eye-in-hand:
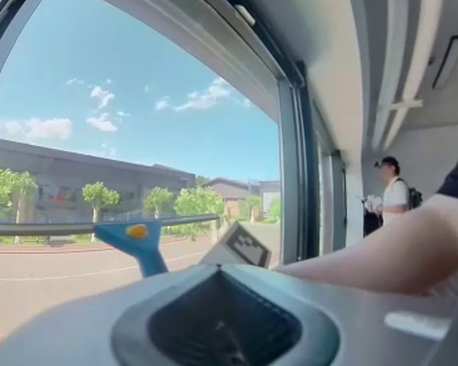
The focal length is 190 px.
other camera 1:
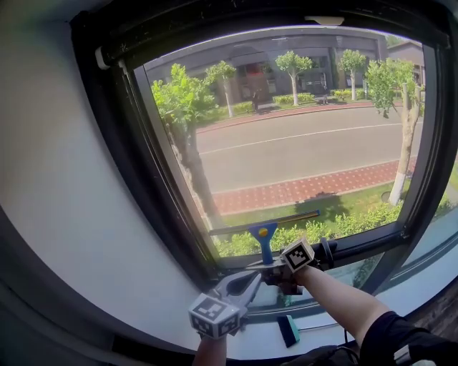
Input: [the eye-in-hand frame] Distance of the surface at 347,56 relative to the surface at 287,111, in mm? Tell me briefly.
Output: They're about 371 mm apart.
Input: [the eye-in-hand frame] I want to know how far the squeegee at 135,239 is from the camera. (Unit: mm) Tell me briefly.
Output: Somewhere near 194 mm.
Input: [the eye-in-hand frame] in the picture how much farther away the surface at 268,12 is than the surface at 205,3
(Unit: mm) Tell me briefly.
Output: Roughly 95 mm.
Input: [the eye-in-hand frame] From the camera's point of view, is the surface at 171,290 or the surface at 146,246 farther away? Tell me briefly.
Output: Farther: the surface at 146,246
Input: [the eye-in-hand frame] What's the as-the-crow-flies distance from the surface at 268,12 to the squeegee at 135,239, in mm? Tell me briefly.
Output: ~724 mm
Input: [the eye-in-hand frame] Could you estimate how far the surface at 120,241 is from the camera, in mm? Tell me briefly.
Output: Approximately 186 mm.
